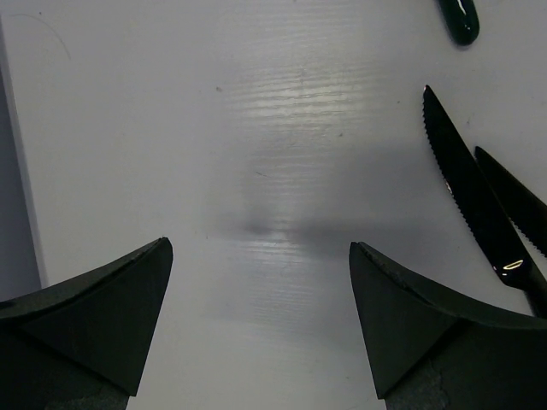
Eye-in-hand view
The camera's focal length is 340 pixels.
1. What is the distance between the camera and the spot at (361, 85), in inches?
7.2in.
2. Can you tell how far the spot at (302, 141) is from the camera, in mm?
195mm.
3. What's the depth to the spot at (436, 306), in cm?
7.8cm.
